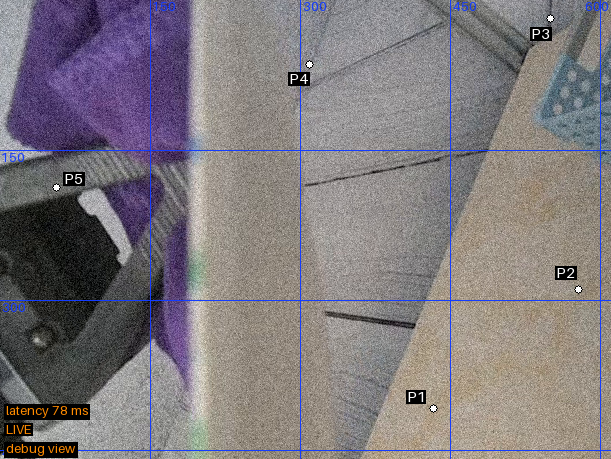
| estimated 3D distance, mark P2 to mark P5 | 45.0cm. |
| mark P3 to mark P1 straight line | 44.3cm. |
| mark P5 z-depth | 15.3cm. |
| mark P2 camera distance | 49.4cm. |
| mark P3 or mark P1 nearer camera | Mark P1. |
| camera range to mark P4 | 72.1cm. |
